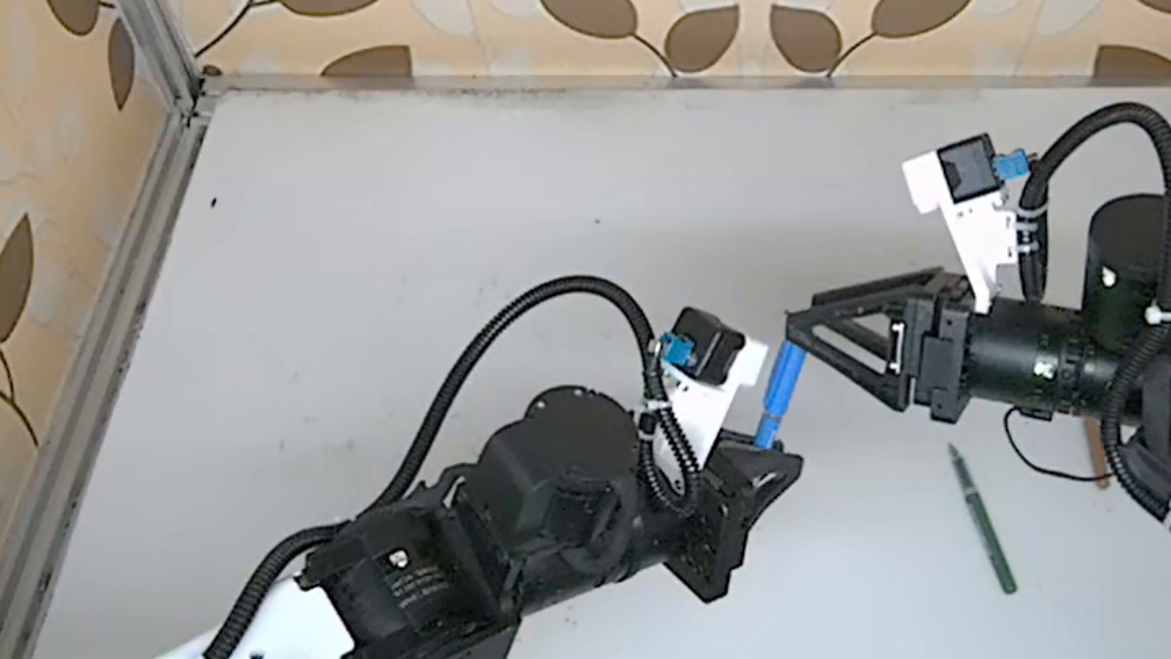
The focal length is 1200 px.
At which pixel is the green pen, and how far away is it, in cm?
(988, 542), 91.3 cm
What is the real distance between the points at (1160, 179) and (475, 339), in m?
0.367
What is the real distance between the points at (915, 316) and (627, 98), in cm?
64.4
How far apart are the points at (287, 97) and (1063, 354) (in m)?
0.866
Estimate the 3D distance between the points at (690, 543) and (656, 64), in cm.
68.7
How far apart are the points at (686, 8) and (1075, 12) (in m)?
0.386
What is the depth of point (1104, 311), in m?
0.573
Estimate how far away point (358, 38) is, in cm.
121.9
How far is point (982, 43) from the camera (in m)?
1.219
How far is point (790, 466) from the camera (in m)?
0.703
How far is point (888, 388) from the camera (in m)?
0.635
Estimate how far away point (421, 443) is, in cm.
63.8
